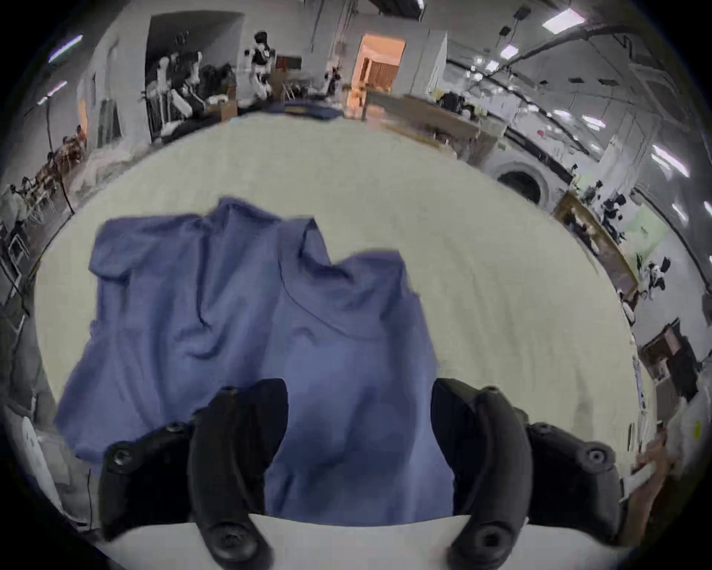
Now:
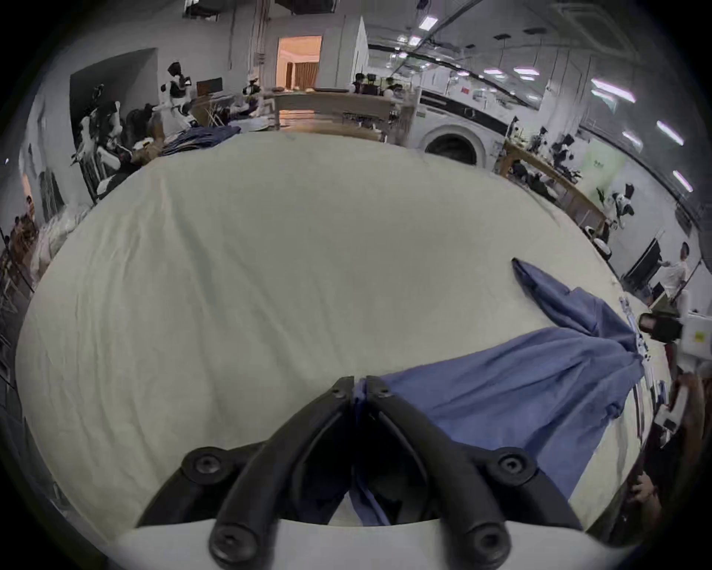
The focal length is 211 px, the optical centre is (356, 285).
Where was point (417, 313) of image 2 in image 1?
[528, 313]
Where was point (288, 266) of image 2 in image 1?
[452, 254]
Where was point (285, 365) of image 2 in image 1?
[468, 326]
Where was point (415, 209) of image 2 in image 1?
[514, 237]
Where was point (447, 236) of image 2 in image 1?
[535, 265]
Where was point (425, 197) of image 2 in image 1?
[517, 229]
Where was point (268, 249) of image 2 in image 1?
[433, 235]
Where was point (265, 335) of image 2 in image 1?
[451, 302]
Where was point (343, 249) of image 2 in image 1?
[482, 254]
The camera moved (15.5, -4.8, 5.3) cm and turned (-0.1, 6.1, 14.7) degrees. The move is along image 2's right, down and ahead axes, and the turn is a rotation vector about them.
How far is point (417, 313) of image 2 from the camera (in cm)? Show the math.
Match in image 1: (528, 313)
Lens distortion: too large to triangulate
Depth by eye ≈ 20.1 cm
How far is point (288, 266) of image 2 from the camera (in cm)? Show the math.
Match in image 1: (452, 254)
Lens distortion: too large to triangulate
Depth by eye ≈ 21.5 cm
